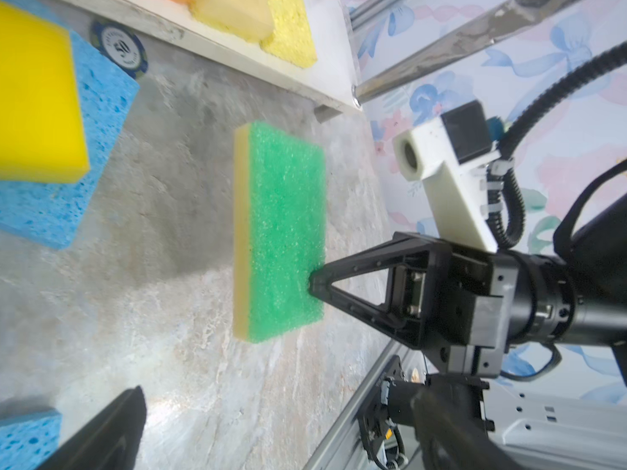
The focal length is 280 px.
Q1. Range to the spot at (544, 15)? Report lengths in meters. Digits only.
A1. 0.331

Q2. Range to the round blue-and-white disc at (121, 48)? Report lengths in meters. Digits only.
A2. 0.195

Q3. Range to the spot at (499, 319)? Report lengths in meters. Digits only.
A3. 0.165

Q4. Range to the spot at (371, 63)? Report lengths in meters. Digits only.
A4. 0.781

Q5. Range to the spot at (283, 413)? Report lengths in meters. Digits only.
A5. 0.289

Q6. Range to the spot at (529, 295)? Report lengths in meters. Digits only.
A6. 0.193

